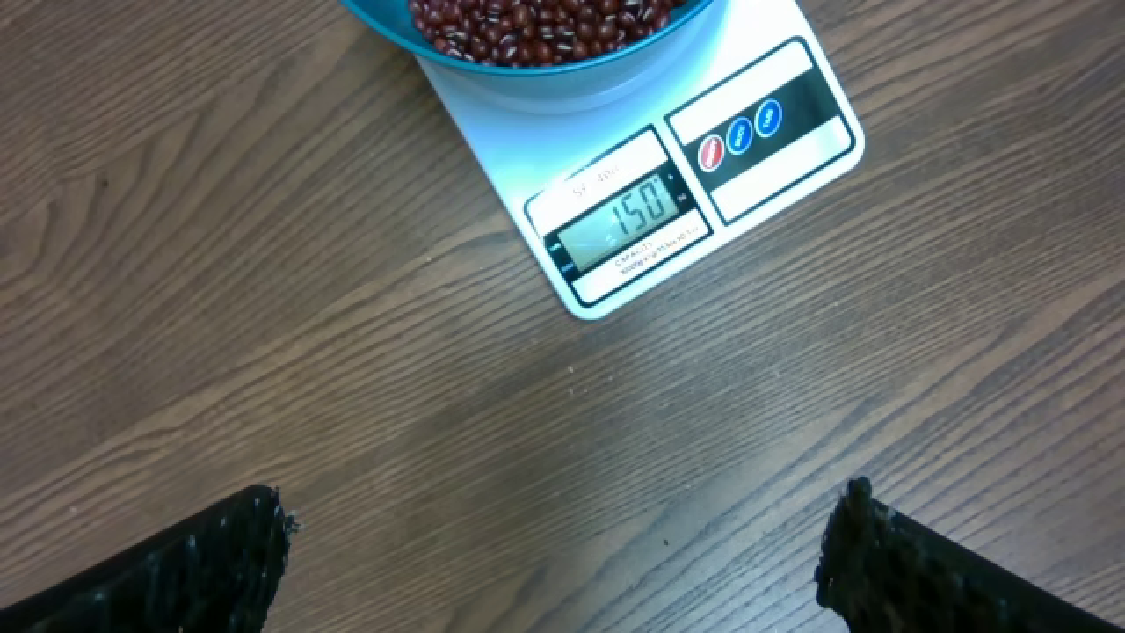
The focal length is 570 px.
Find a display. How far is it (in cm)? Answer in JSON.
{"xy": [626, 218], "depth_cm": 25.6}
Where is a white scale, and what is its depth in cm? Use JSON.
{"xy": [645, 159], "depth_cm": 25.1}
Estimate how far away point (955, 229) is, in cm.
26.3
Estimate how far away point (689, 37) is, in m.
0.237
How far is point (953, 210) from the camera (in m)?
0.263
